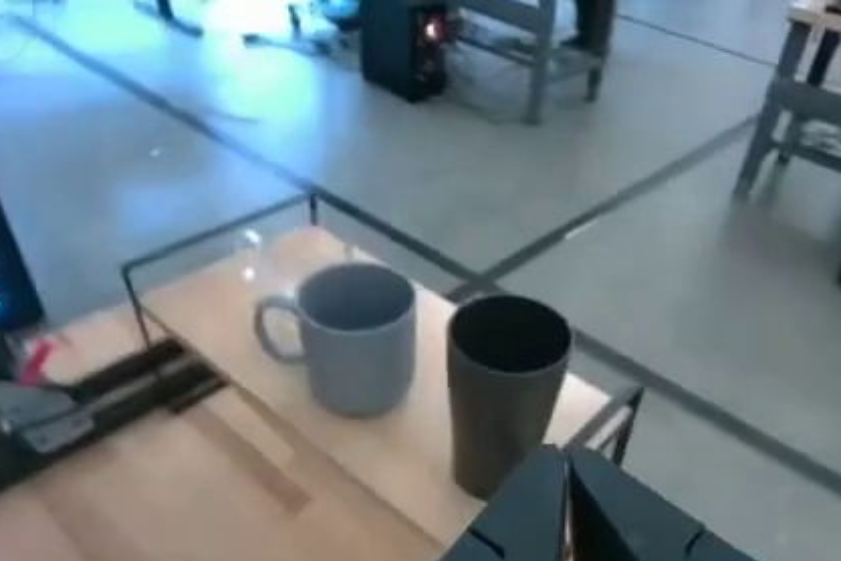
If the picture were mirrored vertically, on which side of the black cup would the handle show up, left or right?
Left.

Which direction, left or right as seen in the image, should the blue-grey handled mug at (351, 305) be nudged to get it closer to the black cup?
Right.

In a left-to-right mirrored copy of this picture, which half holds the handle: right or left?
Right.

